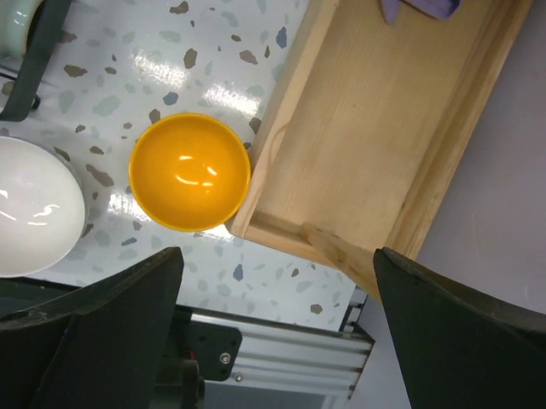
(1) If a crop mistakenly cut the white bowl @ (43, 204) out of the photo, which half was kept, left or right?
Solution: right
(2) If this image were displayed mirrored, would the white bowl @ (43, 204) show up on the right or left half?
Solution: right
